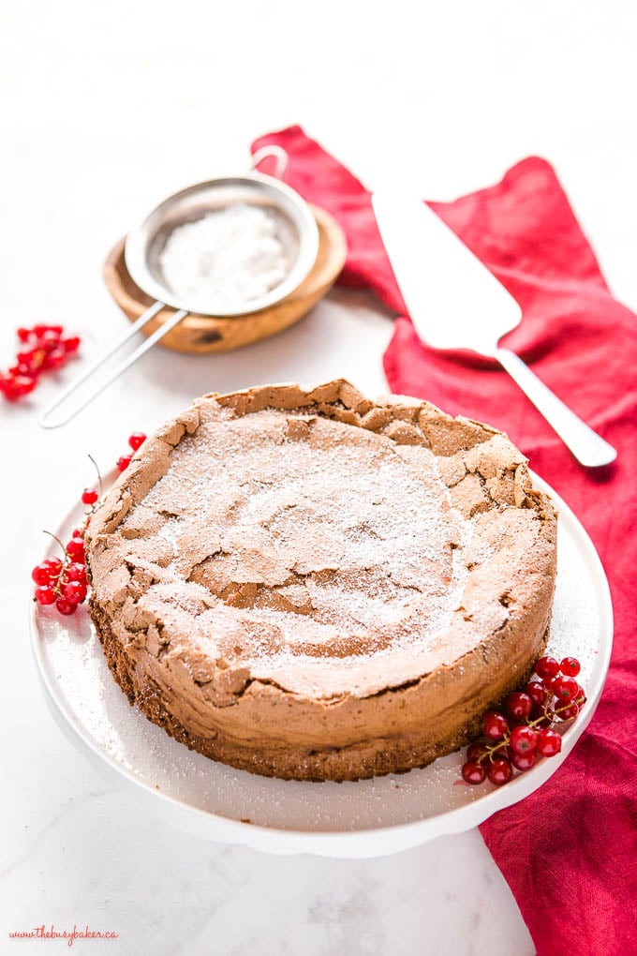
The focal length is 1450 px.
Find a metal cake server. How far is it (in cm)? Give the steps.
Position in the image: (467, 308)
Opposite edges: (374, 194), (599, 466)
Size in the image = sqrt((599 - 374)^2 + (466 - 194)^2) = 353 px
Physical size ≈ 19.8 cm
Depth = focal length * physical size / size in the image = 1450 * 19.8 / 353 = 81.3 cm
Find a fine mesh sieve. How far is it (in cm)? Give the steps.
Position in the image: (154, 276)
Opposite edges: (39, 421), (286, 164)
Size in the image = sqrt((286 - 39)^2 + (421 - 164)^2) = 356 px
Physical size ≈ 20.7 cm
Depth = focal length * physical size / size in the image = 1450 * 20.7 / 356 = 84.3 cm
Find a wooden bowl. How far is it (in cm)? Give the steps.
Position in the image: (235, 324)
Opposite edges: (132, 321), (336, 278)
Size in the image = sqrt((336 - 132)^2 + (321 - 278)^2) = 208 px
Physical size ≈ 11.7 cm
Depth = focal length * physical size / size in the image = 1450 * 11.7 / 208 = 81.6 cm
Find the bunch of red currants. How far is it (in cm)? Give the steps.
Position in the image: (526, 724)
Opposite edges: (473, 783), (579, 662)
Size in the image = sqrt((579 - 473)^2 + (783 - 662)^2) = 161 px
Physical size ≈ 6.6 cm
Depth = focal length * physical size / size in the image = 1450 * 6.6 / 161 = 59.4 cm
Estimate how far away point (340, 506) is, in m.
0.64
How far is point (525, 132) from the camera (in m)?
1.00
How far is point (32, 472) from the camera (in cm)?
76.6
